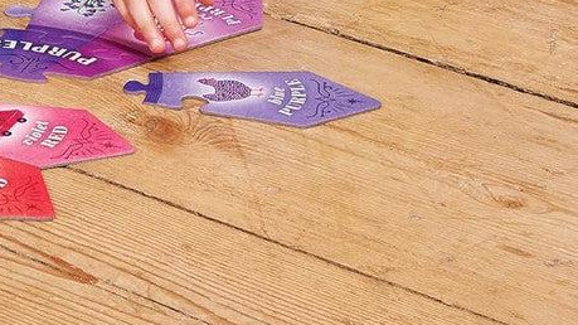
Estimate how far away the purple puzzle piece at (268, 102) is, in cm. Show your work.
Endpoints: (142, 98), (378, 101)
Real span ≈ 14.9 cm
Apparent span = √((378 - 142)² + (101 - 98)²) = 236 px
Focal length ≈ 3940 px
Distance from the camera = focal length × real span / apparent span = 3940 × 14.9 / 236 = 248.8 cm
